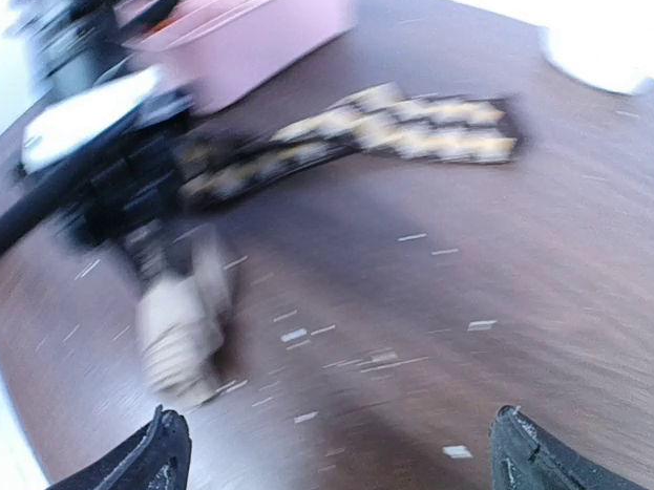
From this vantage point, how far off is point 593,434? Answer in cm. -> approx. 13.2 cm
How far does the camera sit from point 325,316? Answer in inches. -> approx. 7.6 in
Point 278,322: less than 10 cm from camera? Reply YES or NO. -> NO
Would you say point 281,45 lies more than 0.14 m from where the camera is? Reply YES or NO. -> YES
